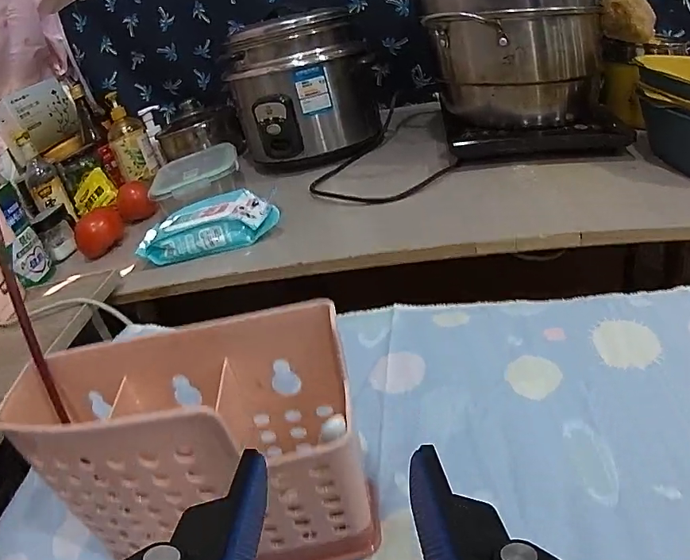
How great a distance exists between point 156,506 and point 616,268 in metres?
0.621

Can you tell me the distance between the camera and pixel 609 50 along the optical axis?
69.7 centimetres

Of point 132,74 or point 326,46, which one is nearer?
point 326,46

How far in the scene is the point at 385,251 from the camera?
1.713 ft

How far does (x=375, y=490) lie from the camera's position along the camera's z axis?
0.298m

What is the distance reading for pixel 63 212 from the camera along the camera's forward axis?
0.774 metres

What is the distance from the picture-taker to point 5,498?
370mm

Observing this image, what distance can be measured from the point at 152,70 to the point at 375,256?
86.4 centimetres

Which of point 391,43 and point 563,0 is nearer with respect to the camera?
point 563,0

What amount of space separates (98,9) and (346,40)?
66.4 centimetres

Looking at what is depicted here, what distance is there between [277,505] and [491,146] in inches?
22.57

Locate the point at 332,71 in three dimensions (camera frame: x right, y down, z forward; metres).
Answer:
(-0.019, -0.334, 0.737)

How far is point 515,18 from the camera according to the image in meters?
0.548

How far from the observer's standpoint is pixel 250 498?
0.312 ft

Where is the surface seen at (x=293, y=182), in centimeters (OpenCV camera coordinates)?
(-8.2, -15.9, 78.5)

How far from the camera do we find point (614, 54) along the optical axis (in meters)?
0.690

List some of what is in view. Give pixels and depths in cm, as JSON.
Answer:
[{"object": "rice cooker", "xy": [306, 86], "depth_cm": 73.3}, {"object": "counter", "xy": [493, 205], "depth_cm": 56.5}, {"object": "blue patterned cloth", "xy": [611, 428], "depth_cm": 29.4}, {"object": "pink perforated utensil holder", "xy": [183, 452], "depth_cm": 20.3}]

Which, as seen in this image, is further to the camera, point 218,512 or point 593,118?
point 593,118
